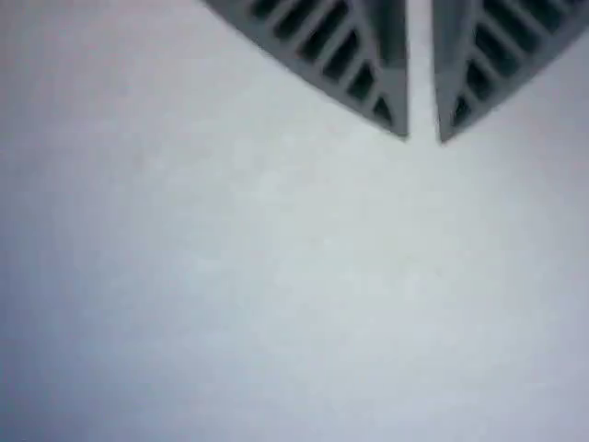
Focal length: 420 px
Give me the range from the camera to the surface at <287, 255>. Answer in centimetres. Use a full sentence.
Along the camera's viewing axis, the surface at <287, 255> is 18.1 cm out.
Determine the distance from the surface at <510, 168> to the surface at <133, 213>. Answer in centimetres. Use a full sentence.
The real-world distance between the surface at <510, 168> and the surface at <133, 213> is approximately 17.9 cm.
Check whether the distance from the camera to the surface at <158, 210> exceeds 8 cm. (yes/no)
yes
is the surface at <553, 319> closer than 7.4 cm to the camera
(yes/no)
no
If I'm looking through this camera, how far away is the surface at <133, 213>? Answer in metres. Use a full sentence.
The camera sees the surface at <133, 213> at a depth of 0.186 m.
